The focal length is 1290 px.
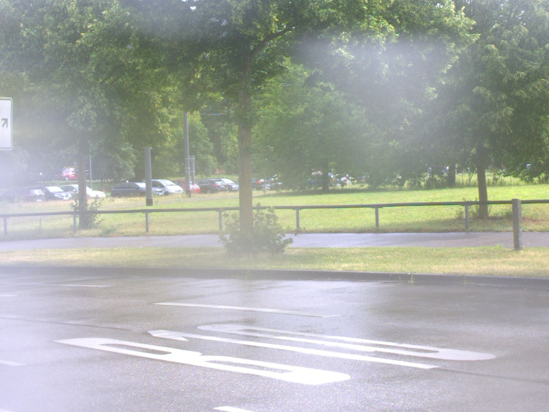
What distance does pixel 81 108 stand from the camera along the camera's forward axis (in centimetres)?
3601

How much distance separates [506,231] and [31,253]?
1056 cm

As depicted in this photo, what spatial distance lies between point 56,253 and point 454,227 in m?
9.21

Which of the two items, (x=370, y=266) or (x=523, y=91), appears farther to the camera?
(x=523, y=91)

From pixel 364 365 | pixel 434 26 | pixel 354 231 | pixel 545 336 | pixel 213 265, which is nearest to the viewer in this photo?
pixel 364 365

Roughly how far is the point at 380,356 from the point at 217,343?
1739 mm

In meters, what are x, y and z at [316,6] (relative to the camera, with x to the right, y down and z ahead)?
(0.77, -3.65, 23.77)

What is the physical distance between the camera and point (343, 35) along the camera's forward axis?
23197 millimetres

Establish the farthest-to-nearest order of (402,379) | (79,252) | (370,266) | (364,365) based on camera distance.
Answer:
1. (79,252)
2. (370,266)
3. (364,365)
4. (402,379)

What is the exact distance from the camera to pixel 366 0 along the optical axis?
23.1 meters

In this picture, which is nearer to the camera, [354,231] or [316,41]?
[316,41]

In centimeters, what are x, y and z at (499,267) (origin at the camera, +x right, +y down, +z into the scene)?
(345, 94, 1984)

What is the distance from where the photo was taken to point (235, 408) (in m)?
8.70

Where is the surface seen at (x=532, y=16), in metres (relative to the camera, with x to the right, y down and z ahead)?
(6.43, -4.68, 32.15)

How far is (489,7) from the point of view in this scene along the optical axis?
29.0 meters

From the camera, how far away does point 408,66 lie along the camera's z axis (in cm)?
2486

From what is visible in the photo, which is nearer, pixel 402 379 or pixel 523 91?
pixel 402 379

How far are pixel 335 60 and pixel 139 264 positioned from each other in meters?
5.20

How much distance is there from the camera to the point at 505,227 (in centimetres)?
2912

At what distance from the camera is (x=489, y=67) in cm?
3134

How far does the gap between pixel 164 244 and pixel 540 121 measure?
9170 mm

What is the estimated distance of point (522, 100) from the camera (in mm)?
28812

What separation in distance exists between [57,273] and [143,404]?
51.5ft
